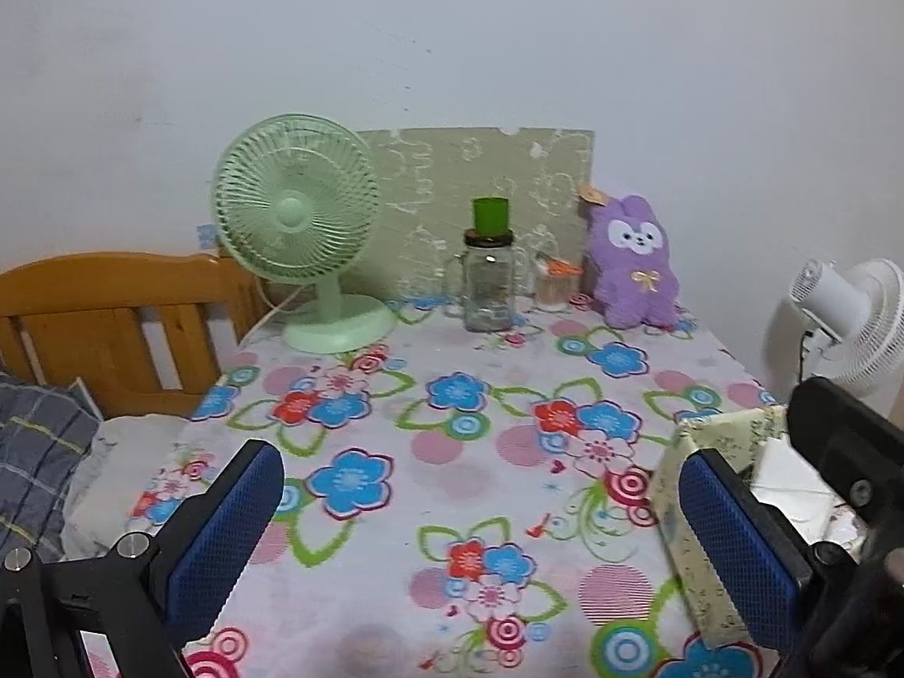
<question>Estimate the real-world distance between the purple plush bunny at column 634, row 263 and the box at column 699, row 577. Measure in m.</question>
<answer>0.506m</answer>
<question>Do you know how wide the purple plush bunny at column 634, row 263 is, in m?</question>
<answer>0.136m</answer>
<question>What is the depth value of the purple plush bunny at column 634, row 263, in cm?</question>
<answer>69.4cm</answer>
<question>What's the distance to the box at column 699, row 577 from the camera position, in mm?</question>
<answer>263mm</answer>
